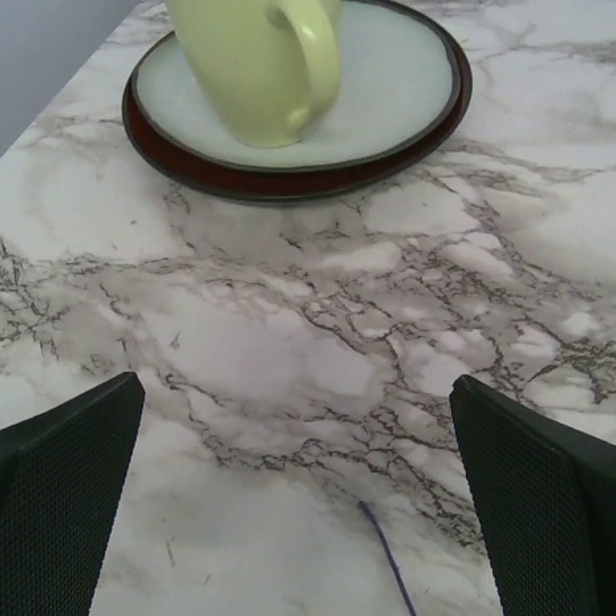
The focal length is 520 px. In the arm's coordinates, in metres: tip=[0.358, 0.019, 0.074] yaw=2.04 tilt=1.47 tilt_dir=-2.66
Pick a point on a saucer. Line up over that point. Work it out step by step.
Saucer: at (292, 173)
Going straight down, the gripper lands at: (296, 460)
Error right in the picture ≈ -0.001 m
Error up in the picture ≈ 0.137 m
Picture right, in the arm's axes = (cos(yaw), sin(yaw)) = (cos(2.04), sin(2.04)) = (-0.452, 0.892)
Picture up, in the arm's axes = (-sin(yaw), cos(yaw)) = (-0.892, -0.452)
Move = error right × picture right + error up × picture up = -0.001 × (-0.452, 0.892) + 0.137 × (-0.892, -0.452) = (-0.122, -0.063) m
New position = tip + move = (0.358, 0.019) + (-0.122, -0.063) = (0.236, -0.044) m
Length of the move = √((-0.122)² + (-0.063)²) = 0.137 m
Lined up to begin with (within 0.02 m)? 0.137 ≥ 0.02, so no
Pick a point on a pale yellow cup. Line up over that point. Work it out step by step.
Pale yellow cup: at (263, 56)
Going straight down, the gripper lands at: (296, 460)
Error right in the picture ≈ -0.009 m
Error up in the picture ≈ 0.149 m
Picture right, in the arm's axes = (cos(yaw), sin(yaw)) = (cos(2.04), sin(2.04)) = (-0.452, 0.892)
Picture up, in the arm's axes = (-sin(yaw), cos(yaw)) = (-0.892, -0.452)
Move = error right × picture right + error up × picture up = -0.009 × (-0.452, 0.892) + 0.149 × (-0.892, -0.452) = (-0.129, -0.075) m
New position = tip + move = (0.358, 0.019) + (-0.129, -0.075) = (0.229, -0.056) m
Length of the move = √((-0.129)² + (-0.075)²) = 0.149 m
Lined up to begin with (within 0.02 m)? 0.149 ≥ 0.02, so no
